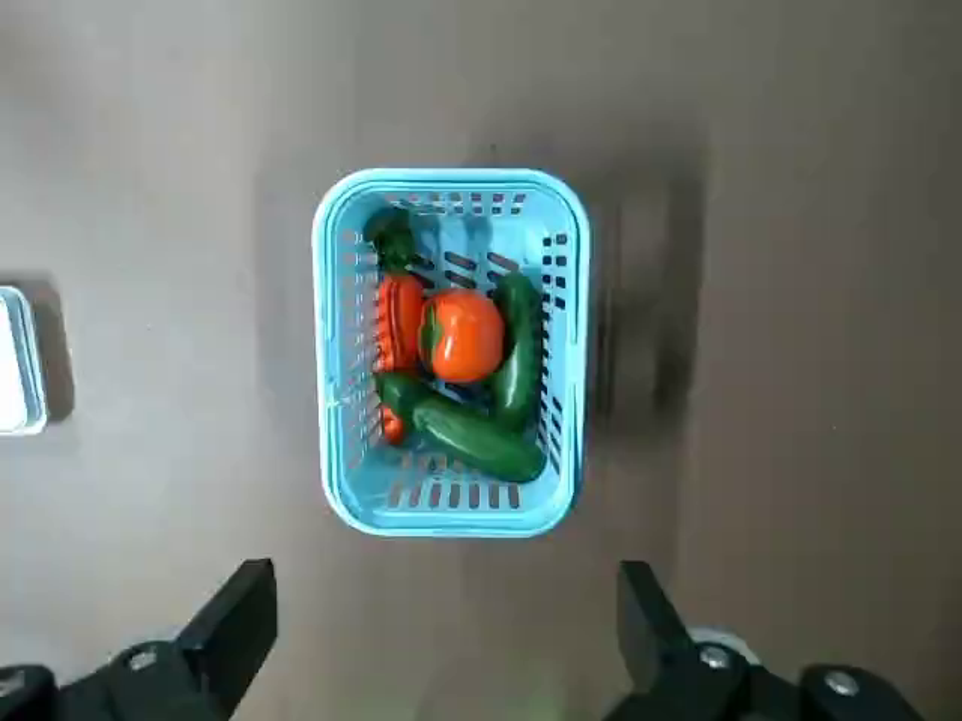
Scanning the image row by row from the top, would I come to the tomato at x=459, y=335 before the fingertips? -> Yes.
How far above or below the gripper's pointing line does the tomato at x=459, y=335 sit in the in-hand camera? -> Aligning the fingers with the tomato at x=459, y=335, as seen in the wrist camera, takes a vertical move of 3.8 cm up.
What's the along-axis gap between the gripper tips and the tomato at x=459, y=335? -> The approach depth from the fingertips to the tomato at x=459, y=335 is about 34.8 cm.
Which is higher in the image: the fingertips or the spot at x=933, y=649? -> The fingertips are higher in the image.
